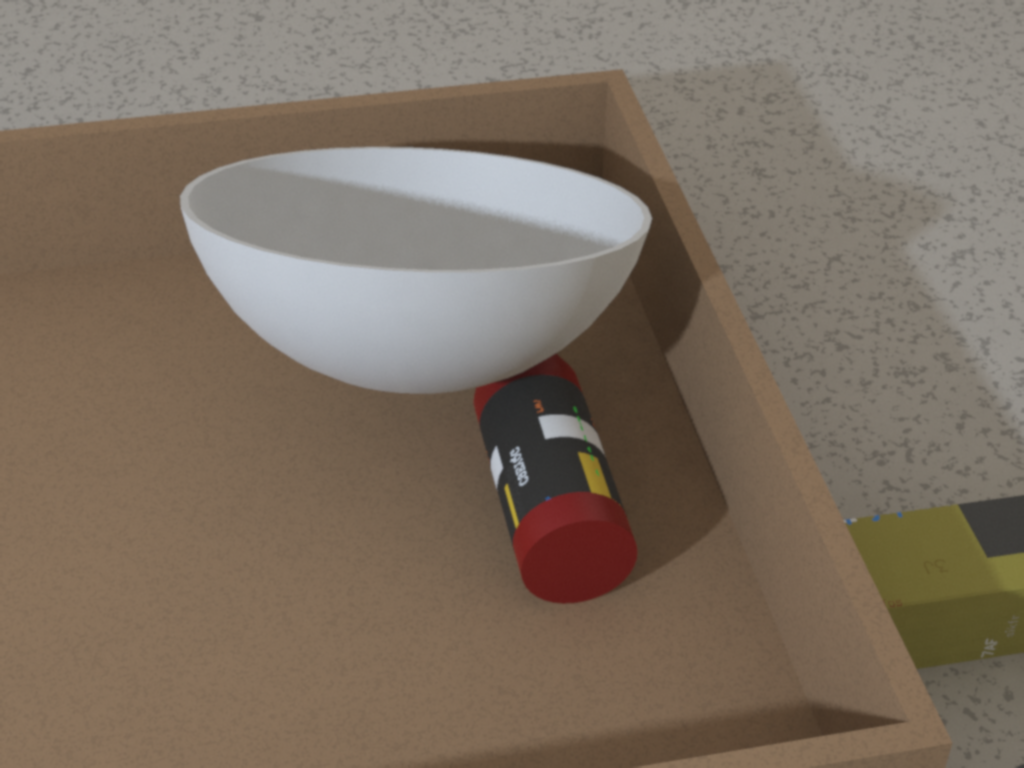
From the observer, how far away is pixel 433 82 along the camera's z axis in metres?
0.929

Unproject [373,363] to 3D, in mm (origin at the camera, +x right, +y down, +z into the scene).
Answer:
(-50, -7, 600)

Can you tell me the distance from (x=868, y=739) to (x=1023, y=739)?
0.396 feet

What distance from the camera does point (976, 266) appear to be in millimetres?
804

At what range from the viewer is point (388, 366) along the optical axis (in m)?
0.601

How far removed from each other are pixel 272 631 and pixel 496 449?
111 millimetres

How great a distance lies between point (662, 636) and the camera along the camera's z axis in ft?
2.049

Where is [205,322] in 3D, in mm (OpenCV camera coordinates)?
(-140, -28, 763)

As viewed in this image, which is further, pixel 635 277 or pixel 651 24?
pixel 651 24

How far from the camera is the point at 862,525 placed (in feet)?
2.030

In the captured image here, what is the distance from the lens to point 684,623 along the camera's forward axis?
629 mm

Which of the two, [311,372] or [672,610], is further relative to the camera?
[311,372]

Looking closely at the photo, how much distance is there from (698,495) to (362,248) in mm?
181

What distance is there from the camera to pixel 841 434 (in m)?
0.714

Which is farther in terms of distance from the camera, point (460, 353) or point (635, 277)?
point (635, 277)

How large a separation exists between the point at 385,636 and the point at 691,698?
0.380 ft

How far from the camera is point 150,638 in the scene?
62.2 centimetres
